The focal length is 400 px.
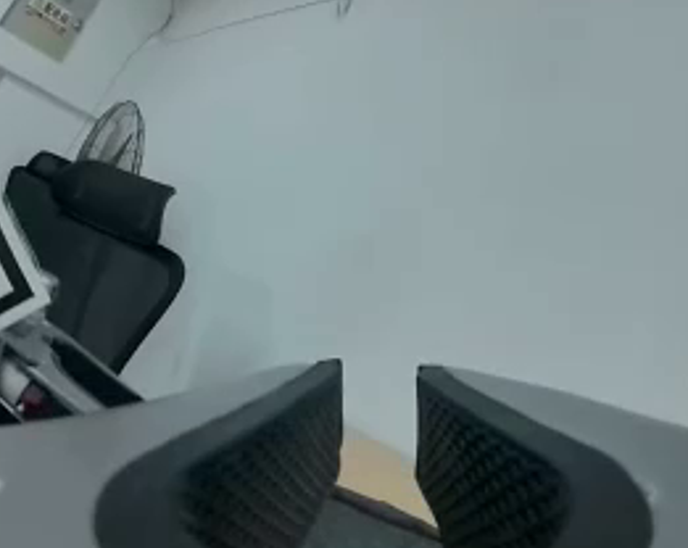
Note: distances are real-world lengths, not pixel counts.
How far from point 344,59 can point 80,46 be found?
1844mm

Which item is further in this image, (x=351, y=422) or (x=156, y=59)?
(x=156, y=59)

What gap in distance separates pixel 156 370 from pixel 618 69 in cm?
166.9

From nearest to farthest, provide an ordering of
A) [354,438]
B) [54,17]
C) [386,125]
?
[354,438] < [386,125] < [54,17]

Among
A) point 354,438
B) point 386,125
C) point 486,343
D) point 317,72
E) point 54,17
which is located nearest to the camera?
point 486,343

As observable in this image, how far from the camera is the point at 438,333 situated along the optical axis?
2.844 feet

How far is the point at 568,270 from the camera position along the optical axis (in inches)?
28.99

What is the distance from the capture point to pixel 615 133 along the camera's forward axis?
0.708 meters

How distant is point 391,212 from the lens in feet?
3.257

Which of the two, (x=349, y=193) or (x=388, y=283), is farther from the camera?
(x=349, y=193)

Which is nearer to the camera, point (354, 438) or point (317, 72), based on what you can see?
point (354, 438)

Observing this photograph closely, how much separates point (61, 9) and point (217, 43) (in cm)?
109.8

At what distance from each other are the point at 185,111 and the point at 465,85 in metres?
1.333

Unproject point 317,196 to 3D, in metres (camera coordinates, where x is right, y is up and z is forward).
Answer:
(-0.079, 0.222, 1.139)

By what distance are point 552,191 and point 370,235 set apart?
455 millimetres

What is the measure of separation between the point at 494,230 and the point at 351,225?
14.91 inches

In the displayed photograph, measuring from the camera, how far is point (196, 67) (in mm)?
1757

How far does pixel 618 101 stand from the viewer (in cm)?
70.9

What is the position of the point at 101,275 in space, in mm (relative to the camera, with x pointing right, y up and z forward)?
(-572, -23, 892)

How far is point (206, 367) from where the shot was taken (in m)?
1.248

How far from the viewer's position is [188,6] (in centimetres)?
205.7

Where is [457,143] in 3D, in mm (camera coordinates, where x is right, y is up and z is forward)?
(282, 318, 922)

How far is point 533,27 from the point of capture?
2.780 feet
